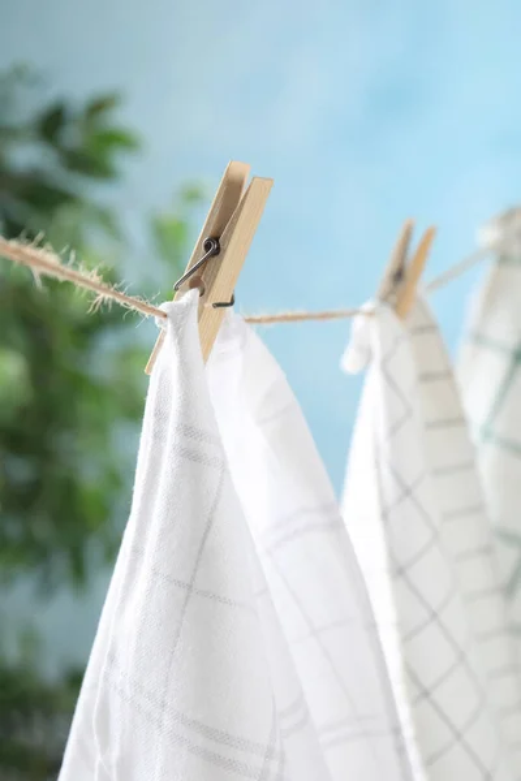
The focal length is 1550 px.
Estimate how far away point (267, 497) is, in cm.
54.2
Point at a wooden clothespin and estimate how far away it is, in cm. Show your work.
Pixel: (220, 250)
Edges: (147, 372), (249, 167)
Apparent span = sqrt((249 - 147)^2 + (372 - 167)^2) = 229 px
True span ≈ 7.1 cm
Distance from the camera = focal length * true span / apparent span = 1550 * 7.1 / 229 = 48.1 cm
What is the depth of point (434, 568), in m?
0.63
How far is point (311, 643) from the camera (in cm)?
53.9
